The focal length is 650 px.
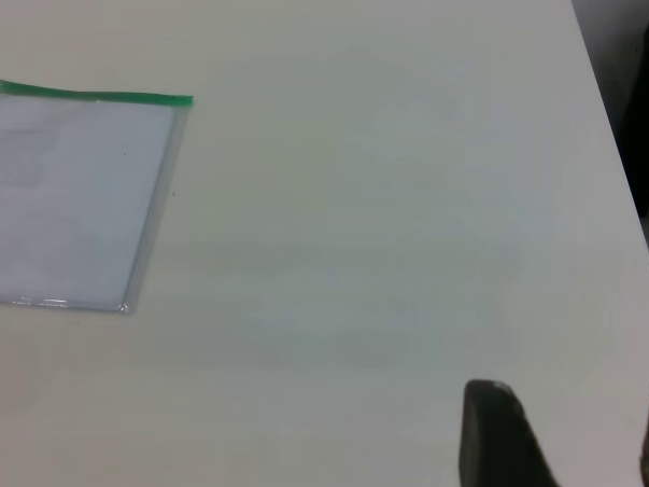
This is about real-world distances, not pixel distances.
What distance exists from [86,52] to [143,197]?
18.7 centimetres

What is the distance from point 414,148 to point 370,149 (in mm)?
38

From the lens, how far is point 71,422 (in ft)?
1.414

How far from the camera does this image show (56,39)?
631 mm

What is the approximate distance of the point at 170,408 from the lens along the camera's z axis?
1.432ft

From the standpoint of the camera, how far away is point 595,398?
44.3 centimetres

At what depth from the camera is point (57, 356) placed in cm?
45.7

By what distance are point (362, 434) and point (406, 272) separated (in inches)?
5.06

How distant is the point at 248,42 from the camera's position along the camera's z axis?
0.632 metres

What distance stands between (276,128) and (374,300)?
0.186 m

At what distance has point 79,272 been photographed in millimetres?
493

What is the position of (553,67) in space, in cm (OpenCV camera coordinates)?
(21.3, -16.4, 61.7)

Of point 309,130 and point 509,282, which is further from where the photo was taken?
point 309,130

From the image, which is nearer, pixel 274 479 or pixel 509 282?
pixel 274 479

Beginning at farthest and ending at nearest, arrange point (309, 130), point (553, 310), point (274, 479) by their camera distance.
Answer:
point (309, 130), point (553, 310), point (274, 479)

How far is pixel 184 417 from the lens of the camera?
0.433 m

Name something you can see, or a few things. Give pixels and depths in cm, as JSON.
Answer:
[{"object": "bag", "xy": [69, 198], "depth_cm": 53.0}]

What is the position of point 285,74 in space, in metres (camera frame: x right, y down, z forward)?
(-0.036, -0.156, 0.608)
